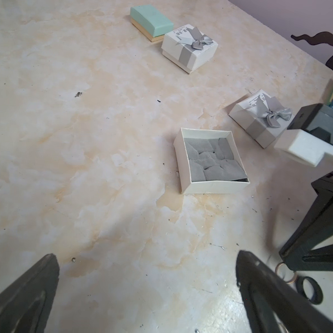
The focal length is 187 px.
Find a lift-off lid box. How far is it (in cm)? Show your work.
Location: (213, 186)
Endpoints: (177, 161), (241, 160)
Size in the image = √((241 − 177)² + (161 − 160)²) = 64 px
True size ≈ 7.9 cm
Depth = focal length × true size / size in the image = 187 × 7.9 / 64 = 23.1 cm
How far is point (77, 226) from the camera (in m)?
0.188
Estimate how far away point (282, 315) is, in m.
0.066
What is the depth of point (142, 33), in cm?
38.8
